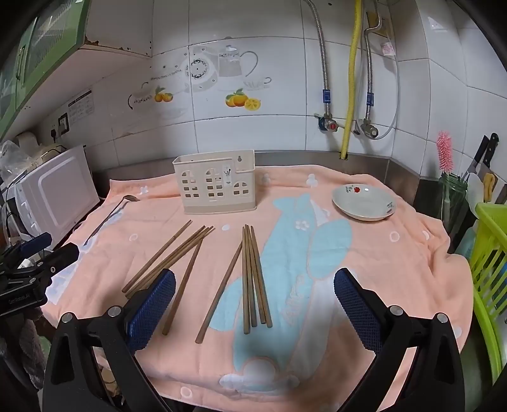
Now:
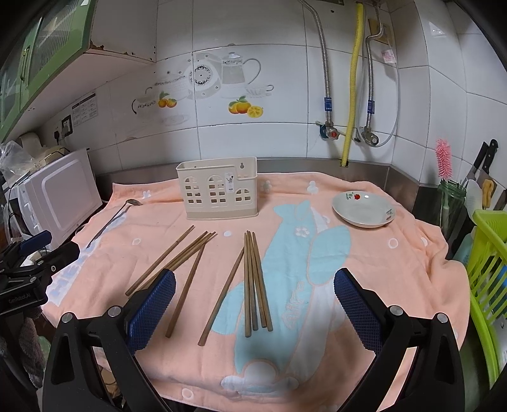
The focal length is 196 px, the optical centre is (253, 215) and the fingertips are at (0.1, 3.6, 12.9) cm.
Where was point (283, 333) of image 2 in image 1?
[283, 329]
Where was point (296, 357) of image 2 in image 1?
[297, 355]
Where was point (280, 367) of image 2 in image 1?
[280, 364]
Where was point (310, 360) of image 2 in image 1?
[312, 357]
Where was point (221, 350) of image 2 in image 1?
[220, 348]
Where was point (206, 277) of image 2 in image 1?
[203, 273]
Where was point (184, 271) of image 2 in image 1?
[182, 266]
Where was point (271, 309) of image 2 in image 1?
[271, 304]
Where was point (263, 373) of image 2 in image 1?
[263, 371]
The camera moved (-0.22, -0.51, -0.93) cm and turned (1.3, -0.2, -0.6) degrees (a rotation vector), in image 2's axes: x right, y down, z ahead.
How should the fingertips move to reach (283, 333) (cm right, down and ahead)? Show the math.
In image 1: (283, 329)
Lens distortion: too large to triangulate
Depth ≈ 24.0 cm
Right of the camera ≈ 4.3 cm
Down from the camera ≈ 16.8 cm
Offset = (right, down, depth) - fingertips = (4.3, 16.8, 24.0) - (0.1, 3.6, 12.9) = (4.2, 13.2, 11.1) cm
Between the fingers? no
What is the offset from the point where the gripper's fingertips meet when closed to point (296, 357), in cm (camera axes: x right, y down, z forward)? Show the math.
In image 1: (297, 355)
Lens distortion: too large to triangulate
Depth ≈ 20.4 cm
Right of the camera ≈ 5.7 cm
Down from the camera ≈ 18.9 cm
Offset = (right, down, depth) - fingertips = (5.7, 18.9, 20.4) - (0.1, 3.6, 12.9) = (5.6, 15.3, 7.5) cm
Between the fingers? no
